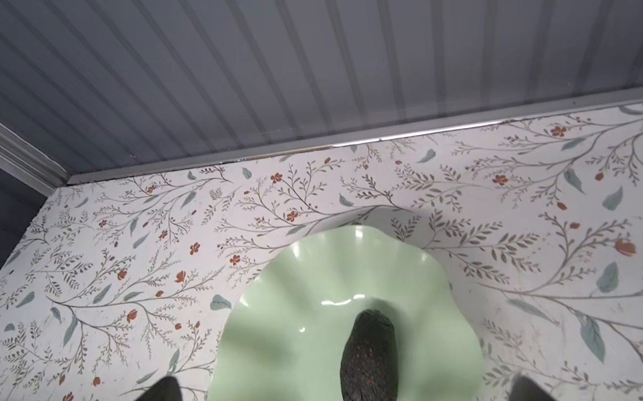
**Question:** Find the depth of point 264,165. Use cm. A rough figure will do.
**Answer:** Around 52 centimetres.

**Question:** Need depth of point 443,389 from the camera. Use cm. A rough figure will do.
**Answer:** Maybe 24 centimetres.

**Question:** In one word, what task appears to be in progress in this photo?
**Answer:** Placing

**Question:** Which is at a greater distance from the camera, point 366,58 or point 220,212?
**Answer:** That would be point 220,212.

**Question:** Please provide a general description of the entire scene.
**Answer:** A glossy pale-green dish with a wavy rim rests on a white surface decorated with a pattern of leafy branches and small orange-red flowers. A dark, rough-skinned object resembling an avocado lies in the dish. A grey panel with vertical stripes stands behind the surface.

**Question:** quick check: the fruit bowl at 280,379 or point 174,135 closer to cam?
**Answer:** The fruit bowl at 280,379 sits closer.

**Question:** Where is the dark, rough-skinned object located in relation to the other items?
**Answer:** In the pale-green dish

